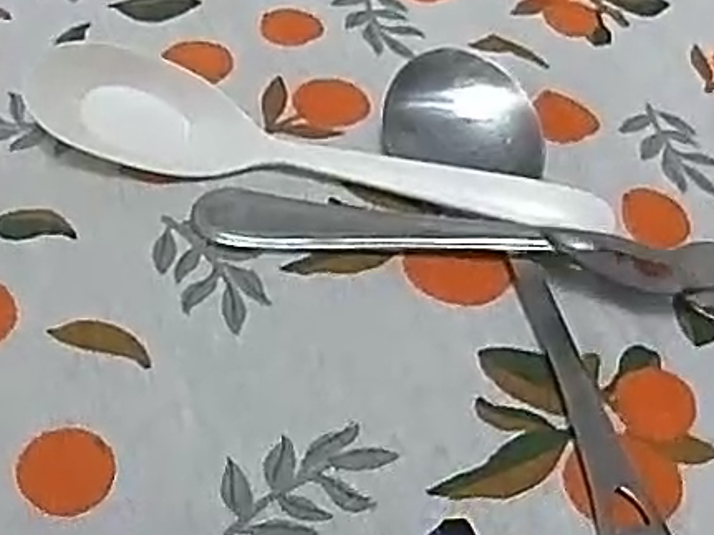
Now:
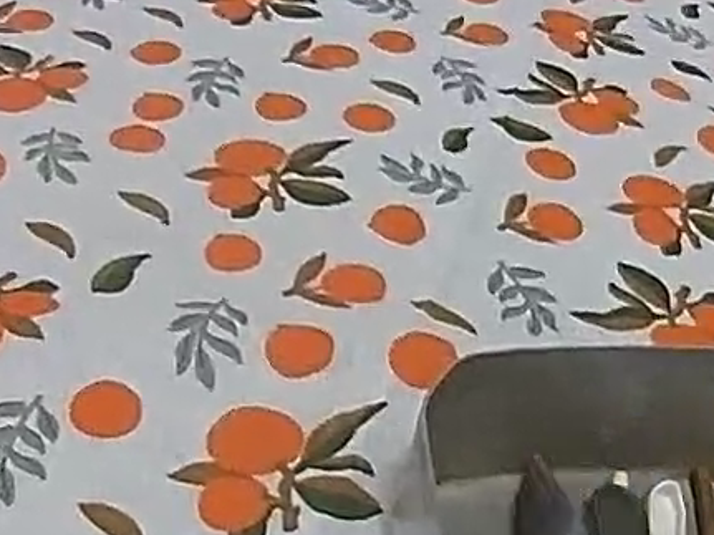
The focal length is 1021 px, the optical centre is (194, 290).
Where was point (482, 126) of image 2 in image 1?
out of view
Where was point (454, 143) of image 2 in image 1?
out of view
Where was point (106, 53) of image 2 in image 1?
out of view
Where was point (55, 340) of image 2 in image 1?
out of view
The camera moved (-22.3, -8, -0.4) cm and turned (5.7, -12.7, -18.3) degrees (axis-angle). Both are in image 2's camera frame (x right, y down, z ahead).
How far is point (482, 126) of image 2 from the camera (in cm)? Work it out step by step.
Match in image 1: out of view, so can't triangulate
Depth ≈ 41.5 cm
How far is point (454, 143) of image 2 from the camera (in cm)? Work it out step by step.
Match in image 1: out of view, so can't triangulate
Depth ≈ 40.4 cm
